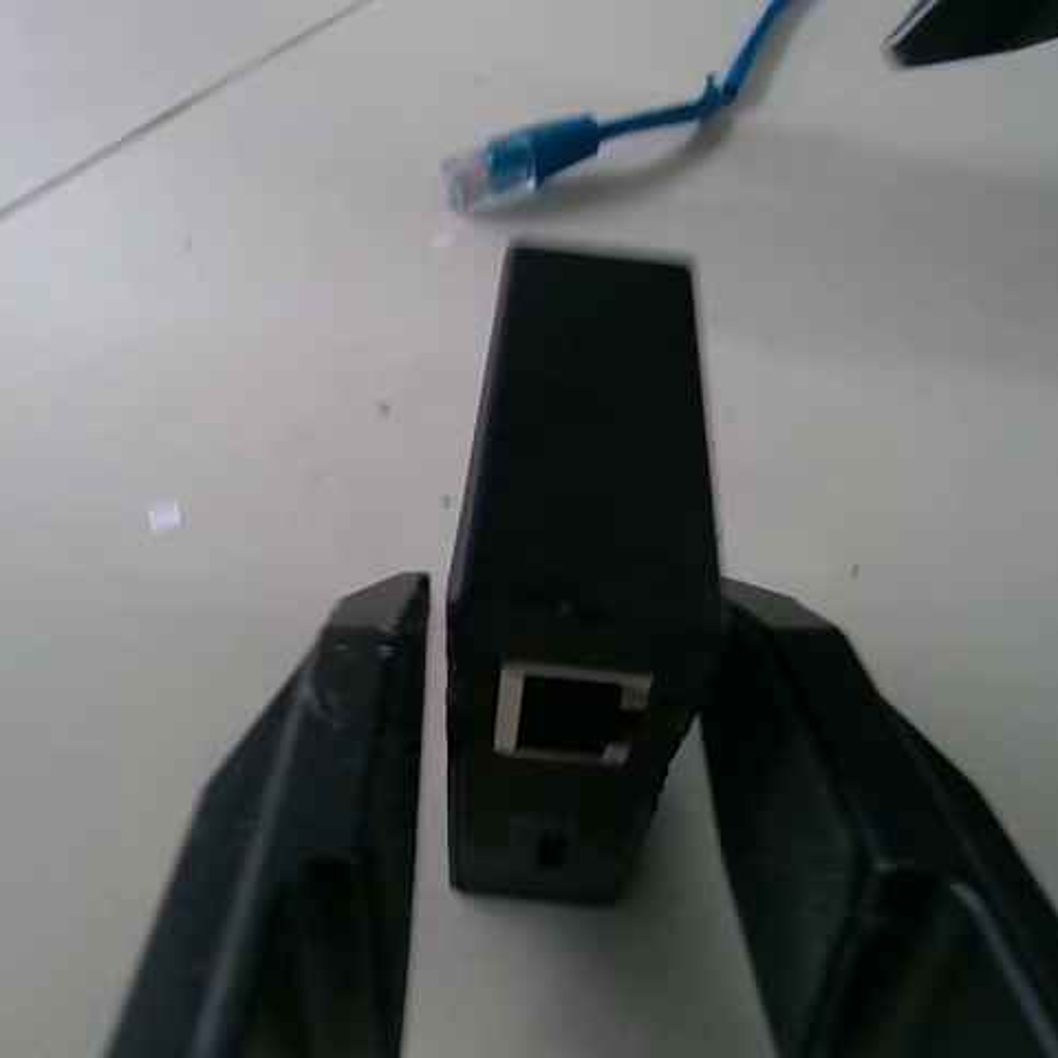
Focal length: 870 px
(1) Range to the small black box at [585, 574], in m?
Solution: 0.076 metres.
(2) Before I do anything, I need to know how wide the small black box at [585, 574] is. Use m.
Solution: 0.023 metres.
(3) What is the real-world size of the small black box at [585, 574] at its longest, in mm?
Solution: 76 millimetres.
